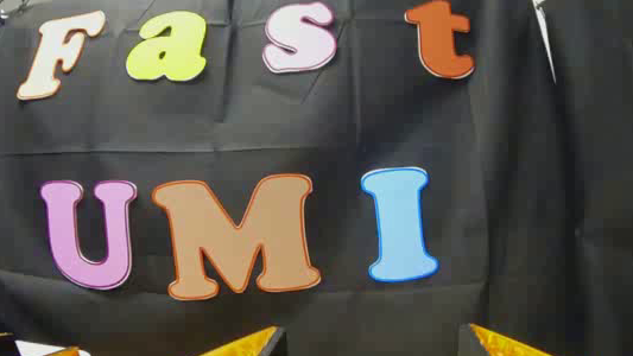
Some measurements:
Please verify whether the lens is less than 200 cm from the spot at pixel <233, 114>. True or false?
true
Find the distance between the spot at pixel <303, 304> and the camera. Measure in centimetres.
78.3
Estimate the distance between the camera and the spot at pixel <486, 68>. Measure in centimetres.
88.1
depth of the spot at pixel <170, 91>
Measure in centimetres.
90.0
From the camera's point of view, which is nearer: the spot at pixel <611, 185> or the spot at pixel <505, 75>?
spot at pixel <611, 185>
